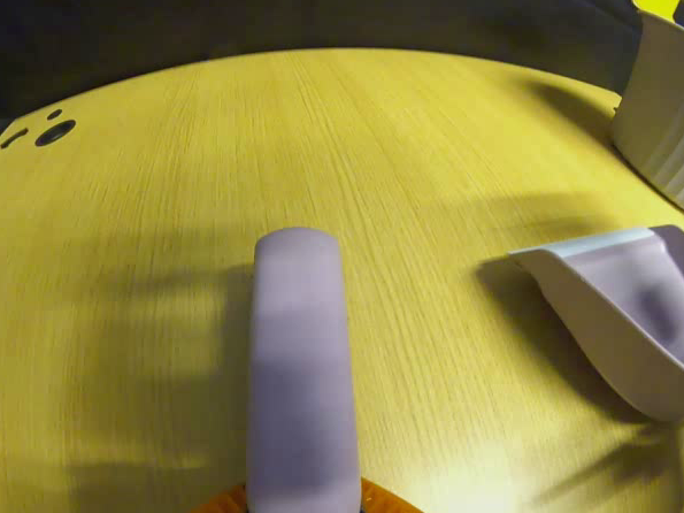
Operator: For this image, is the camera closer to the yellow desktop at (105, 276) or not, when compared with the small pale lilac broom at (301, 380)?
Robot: Nope
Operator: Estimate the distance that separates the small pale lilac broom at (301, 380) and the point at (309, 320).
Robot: Approximately 25 millimetres
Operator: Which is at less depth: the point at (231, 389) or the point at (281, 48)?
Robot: The point at (231, 389)
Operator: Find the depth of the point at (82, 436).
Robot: Approximately 132 millimetres
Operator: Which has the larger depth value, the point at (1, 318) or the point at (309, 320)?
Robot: The point at (1, 318)
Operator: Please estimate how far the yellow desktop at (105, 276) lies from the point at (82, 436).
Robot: Approximately 110 millimetres
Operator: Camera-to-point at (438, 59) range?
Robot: Approximately 419 millimetres
